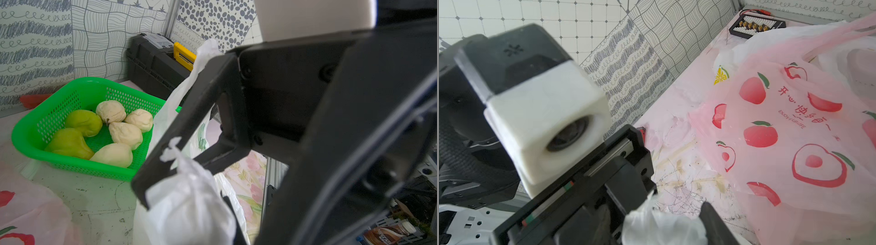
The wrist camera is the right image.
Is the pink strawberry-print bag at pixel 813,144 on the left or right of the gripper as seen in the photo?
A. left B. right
B. right
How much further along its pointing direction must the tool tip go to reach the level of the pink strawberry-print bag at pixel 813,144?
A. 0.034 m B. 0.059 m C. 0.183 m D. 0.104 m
C. 0.183 m
